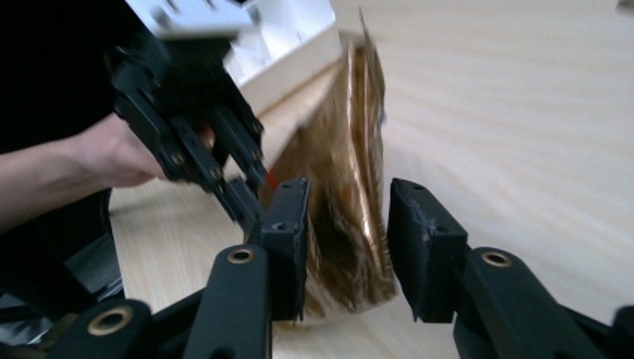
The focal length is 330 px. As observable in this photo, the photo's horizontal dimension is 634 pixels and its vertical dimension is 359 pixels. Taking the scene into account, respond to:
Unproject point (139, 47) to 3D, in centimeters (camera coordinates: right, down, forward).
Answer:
(-10.6, -8.0, 19.4)

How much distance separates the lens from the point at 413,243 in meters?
0.08

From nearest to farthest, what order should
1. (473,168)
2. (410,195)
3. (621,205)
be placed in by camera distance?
(410,195) < (621,205) < (473,168)

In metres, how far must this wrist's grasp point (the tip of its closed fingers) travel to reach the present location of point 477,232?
0.13

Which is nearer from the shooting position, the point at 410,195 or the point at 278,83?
the point at 410,195

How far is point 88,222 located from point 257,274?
1.45 meters

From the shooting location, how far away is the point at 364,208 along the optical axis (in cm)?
9.0

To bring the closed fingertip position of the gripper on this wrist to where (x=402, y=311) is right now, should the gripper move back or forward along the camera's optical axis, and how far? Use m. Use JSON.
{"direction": "forward", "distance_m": 0.072}

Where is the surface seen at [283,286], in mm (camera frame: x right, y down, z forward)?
(-7, 24, 74)

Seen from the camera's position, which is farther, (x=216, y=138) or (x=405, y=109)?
(x=405, y=109)

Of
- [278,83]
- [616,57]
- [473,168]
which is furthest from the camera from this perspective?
[278,83]

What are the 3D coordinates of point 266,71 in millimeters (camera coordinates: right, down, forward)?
(-57, -127, 378)

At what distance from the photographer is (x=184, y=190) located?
0.36m

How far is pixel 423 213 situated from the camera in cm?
7.9

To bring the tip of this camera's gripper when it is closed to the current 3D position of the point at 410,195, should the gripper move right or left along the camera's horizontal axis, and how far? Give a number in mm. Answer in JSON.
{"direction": "right", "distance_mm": 17}

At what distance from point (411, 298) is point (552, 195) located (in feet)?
0.56

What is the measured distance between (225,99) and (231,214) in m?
0.09

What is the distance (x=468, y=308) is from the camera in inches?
2.65

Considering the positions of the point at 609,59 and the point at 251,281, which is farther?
the point at 609,59

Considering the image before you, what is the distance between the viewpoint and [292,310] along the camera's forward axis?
0.250ft

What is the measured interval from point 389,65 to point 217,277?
1.219 ft

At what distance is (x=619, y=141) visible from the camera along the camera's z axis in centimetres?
20.7

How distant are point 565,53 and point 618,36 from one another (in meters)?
0.04

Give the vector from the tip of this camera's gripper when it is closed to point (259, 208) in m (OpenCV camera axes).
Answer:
(-0.042, 0.008, 0.076)

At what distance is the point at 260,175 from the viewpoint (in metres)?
0.20

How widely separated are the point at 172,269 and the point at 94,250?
1346mm

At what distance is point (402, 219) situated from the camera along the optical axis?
88 mm
